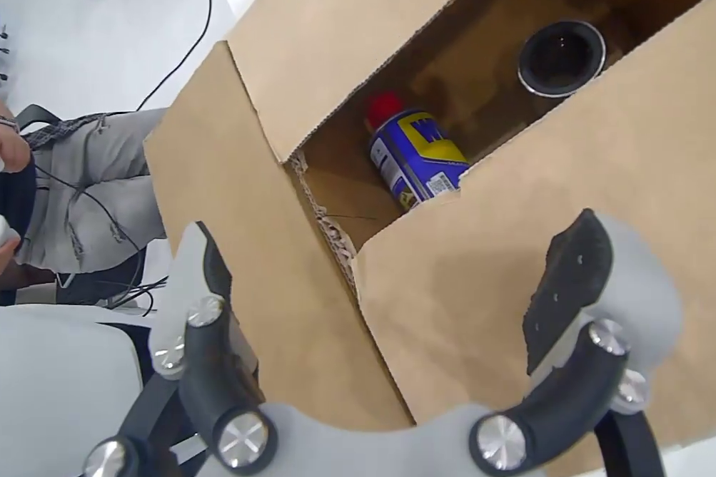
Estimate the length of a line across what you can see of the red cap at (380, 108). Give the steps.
Real size ≈ 3.5 cm
Edges: (365, 119), (398, 96)
Size in the image = √((398 − 365)² + (119 − 96)²) = 40 px
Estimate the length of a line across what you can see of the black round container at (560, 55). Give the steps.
Real size ≈ 5.4 cm
Edges: (523, 86), (598, 30)
Size in the image = √((598 − 523)² + (86 − 30)²) = 94 px
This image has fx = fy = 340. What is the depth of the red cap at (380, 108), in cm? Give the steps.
Distance = focal length × real size / size in the image = 340 × 3.5 / 40 = 29.8 cm
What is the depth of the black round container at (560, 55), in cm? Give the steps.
Distance = focal length × real size / size in the image = 340 × 5.4 / 94 = 19.5 cm
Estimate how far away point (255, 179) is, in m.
0.201
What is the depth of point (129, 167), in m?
0.721
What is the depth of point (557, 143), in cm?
12.4
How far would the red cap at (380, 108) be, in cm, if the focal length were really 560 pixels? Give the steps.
Distance = focal length × real size / size in the image = 560 × 3.5 / 40 = 49.0 cm
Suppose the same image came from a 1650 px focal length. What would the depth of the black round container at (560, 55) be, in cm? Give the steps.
Distance = focal length × real size / size in the image = 1650 × 5.4 / 94 = 94.8 cm
